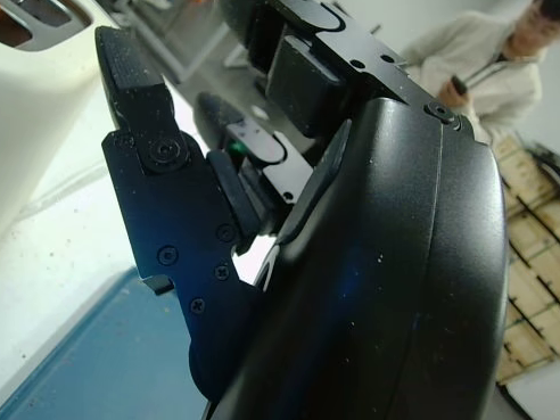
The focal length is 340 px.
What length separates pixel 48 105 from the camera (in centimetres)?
13.5

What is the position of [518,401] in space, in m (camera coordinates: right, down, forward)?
(1.888, 1.510, 2.912)

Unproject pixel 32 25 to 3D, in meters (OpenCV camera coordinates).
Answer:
(-0.113, -0.084, 0.142)

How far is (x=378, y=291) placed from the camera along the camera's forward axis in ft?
0.185

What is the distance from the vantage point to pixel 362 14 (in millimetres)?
2896

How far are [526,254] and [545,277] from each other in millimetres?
210

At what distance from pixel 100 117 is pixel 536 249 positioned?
3195mm

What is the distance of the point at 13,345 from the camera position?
0.204m

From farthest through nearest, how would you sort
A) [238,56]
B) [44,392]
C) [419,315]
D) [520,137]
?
[238,56], [520,137], [44,392], [419,315]

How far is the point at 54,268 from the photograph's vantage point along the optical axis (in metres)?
0.246

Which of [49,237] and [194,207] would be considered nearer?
[194,207]

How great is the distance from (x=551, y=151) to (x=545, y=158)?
0.067m

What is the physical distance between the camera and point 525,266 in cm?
275.4

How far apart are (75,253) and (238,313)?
248 millimetres

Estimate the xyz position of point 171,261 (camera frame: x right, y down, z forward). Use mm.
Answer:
(-23, 11, 71)

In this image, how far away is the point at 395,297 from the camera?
2.22 inches

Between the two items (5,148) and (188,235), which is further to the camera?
(5,148)

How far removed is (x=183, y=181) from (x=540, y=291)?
3.391 metres

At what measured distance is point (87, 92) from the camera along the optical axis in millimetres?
162

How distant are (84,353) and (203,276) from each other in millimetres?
211

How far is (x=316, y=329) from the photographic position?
5.6 cm

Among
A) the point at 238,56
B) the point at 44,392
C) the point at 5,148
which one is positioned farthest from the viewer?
the point at 238,56

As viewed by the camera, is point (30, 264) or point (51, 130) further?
point (30, 264)
